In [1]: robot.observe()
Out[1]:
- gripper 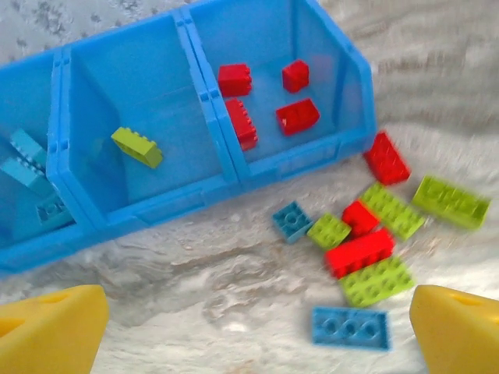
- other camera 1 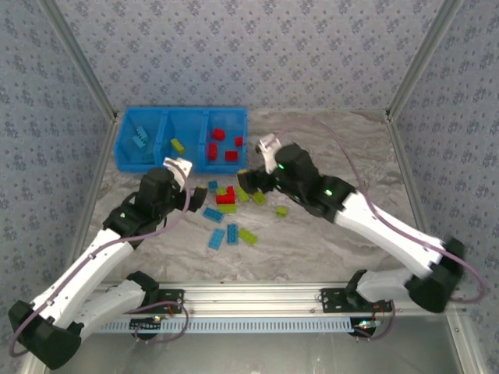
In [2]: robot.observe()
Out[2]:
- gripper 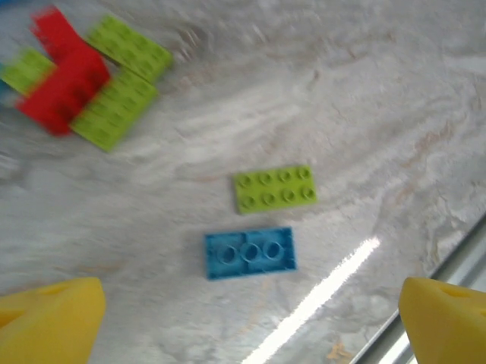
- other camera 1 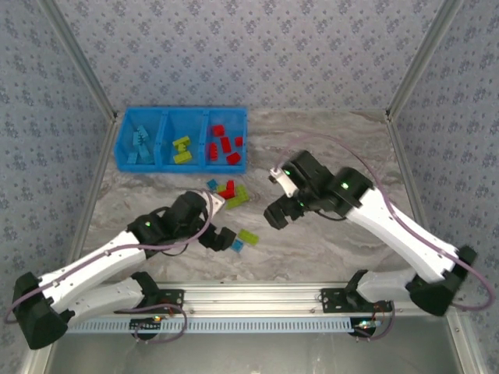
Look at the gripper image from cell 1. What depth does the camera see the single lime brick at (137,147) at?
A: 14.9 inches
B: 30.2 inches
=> A
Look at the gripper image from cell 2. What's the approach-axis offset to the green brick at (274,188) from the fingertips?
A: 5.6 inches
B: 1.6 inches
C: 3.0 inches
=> A
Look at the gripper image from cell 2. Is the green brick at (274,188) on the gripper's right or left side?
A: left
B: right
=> B
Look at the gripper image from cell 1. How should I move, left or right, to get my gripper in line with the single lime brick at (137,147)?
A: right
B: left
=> B
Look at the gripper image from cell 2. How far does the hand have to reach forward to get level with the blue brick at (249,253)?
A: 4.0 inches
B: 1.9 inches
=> A
